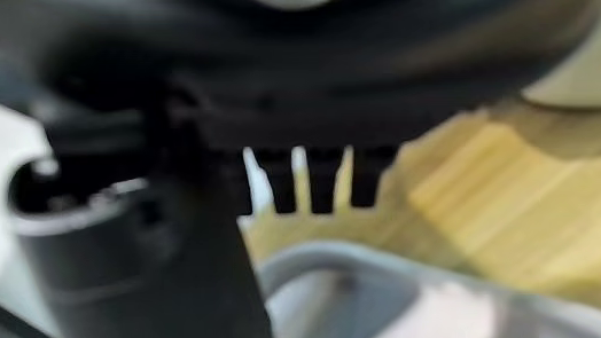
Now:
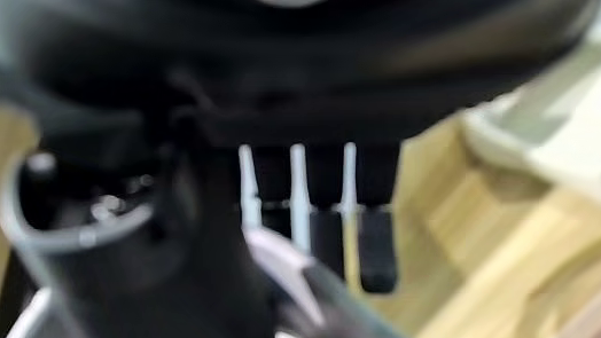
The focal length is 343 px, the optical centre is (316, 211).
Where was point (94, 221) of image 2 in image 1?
on the gripper
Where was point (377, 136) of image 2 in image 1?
on the gripper
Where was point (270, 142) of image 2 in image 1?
on the gripper
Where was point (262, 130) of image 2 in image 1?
on the gripper
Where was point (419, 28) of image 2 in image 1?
on the gripper
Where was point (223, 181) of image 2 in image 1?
on the gripper
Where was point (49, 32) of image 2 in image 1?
on the gripper
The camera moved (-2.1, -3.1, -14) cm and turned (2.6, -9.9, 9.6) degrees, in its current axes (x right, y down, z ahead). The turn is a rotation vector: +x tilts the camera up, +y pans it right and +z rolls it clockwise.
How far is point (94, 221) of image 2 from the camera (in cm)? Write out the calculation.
Match in image 1: it moves with the camera, so can't triangulate
Estimated depth ≈ 5.2 cm
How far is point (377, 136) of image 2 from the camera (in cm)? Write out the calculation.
Match in image 1: it moves with the camera, so can't triangulate
Estimated depth ≈ 6.6 cm
